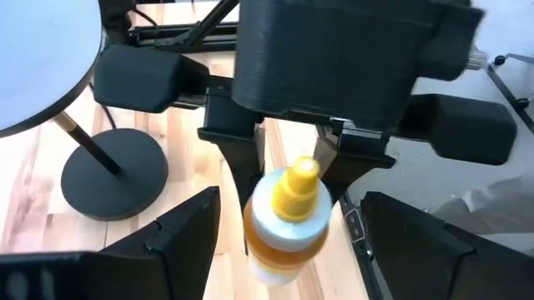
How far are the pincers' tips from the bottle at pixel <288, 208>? 0.025m
